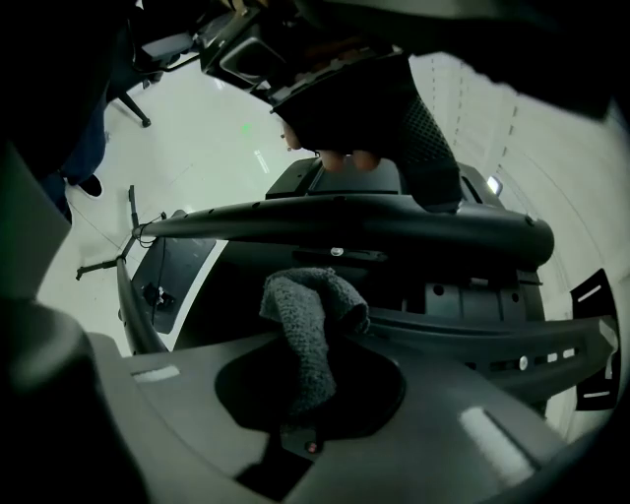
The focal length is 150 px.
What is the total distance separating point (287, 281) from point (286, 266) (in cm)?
12.0

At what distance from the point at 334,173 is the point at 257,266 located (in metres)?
0.37

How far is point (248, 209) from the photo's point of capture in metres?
0.15

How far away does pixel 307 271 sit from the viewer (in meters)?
0.11

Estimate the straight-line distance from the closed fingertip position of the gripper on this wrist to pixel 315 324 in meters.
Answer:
0.02

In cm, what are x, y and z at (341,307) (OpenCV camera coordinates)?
(1.7, 3.8, 9.6)

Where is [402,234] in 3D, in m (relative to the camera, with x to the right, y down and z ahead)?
(0.064, -0.013, 0.100)

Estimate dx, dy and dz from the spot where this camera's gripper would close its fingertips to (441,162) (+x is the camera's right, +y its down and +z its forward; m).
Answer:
(0.069, -0.097, -0.053)

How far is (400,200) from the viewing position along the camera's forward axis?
108 millimetres

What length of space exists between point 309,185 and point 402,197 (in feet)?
1.12

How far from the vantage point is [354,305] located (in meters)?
0.09

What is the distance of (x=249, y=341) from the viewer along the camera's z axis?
0.07 meters

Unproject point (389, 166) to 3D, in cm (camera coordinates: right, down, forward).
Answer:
(23.3, -26.8, 40.3)

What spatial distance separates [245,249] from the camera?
0.26 meters

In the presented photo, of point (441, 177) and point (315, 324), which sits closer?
point (441, 177)

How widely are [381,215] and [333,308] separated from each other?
76 millimetres

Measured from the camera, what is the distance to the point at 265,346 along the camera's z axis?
6.9cm

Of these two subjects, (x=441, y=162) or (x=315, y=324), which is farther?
(x=315, y=324)

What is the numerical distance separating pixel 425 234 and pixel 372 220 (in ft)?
0.14

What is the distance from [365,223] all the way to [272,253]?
17.3 cm

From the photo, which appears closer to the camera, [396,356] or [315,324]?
[396,356]

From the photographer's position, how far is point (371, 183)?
0.36m

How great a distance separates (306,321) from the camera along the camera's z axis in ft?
0.28
